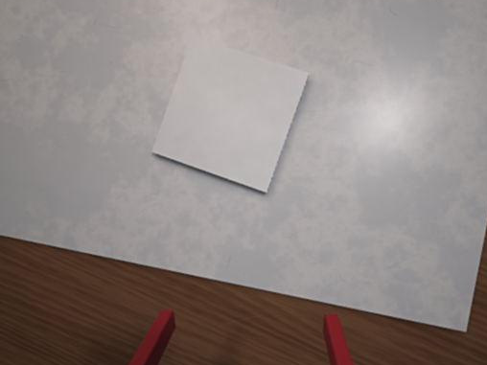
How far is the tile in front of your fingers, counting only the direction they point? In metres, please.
0.157
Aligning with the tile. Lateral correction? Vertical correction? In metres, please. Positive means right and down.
[-0.029, -0.083]
